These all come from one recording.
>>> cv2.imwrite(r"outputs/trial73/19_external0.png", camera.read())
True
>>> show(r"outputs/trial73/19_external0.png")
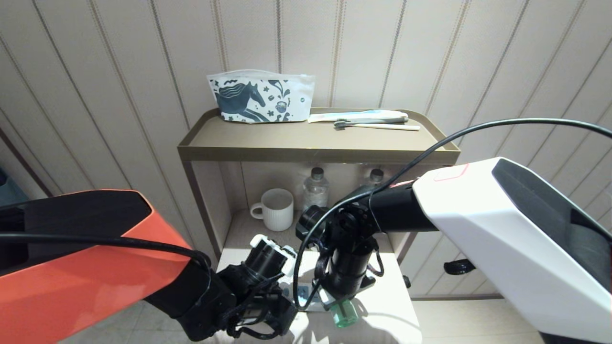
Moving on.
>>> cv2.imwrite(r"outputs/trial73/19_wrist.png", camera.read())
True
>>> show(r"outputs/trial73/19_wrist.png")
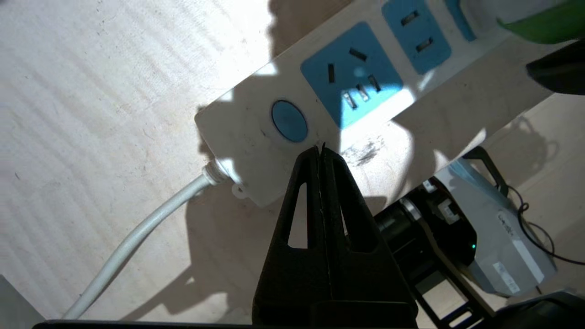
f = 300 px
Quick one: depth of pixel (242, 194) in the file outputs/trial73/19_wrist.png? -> I'd estimate 6.9 inches.
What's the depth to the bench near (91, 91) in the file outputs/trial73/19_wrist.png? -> Approximately 6.6 inches.
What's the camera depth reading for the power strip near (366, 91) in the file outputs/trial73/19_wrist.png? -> It's about 6.0 inches away.
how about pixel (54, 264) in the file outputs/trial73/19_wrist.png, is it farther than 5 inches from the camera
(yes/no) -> yes
